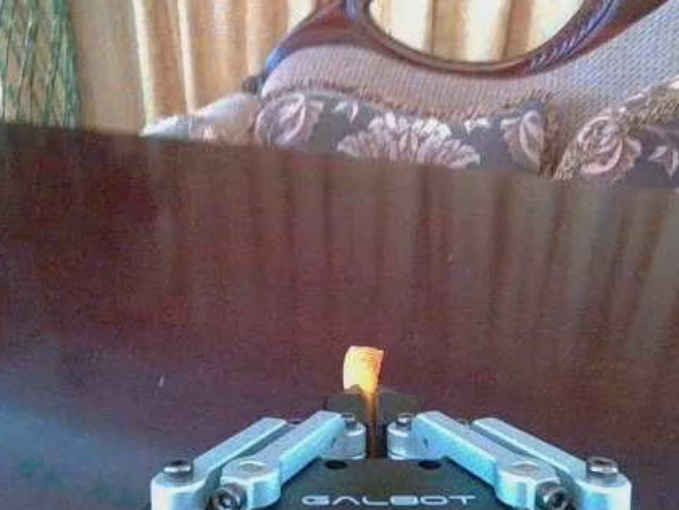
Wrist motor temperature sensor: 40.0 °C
- Could you check which is nearer to the camera, the tabletop at (231, 288) or the spot at pixel (678, 342)?
- The spot at pixel (678, 342)
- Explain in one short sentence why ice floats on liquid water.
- Ice floats because it is less dense than liquid water.
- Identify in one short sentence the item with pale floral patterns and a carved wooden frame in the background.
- It is an upholstered sofa.
- does the spot at pixel (207, 280) sit closer to the lens than the spot at pixel (433, 209) does
Reply YES or NO.
- YES
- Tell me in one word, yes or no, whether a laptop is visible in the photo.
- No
- Depth reading at the spot at pixel (670, 86)?
- 1276 millimetres
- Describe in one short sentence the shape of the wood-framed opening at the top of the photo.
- The opening has a rounded, oval shape.
- I want to know how far the spot at pixel (120, 188) is from the camera.
- 457 millimetres
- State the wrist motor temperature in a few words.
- 40.0 °C
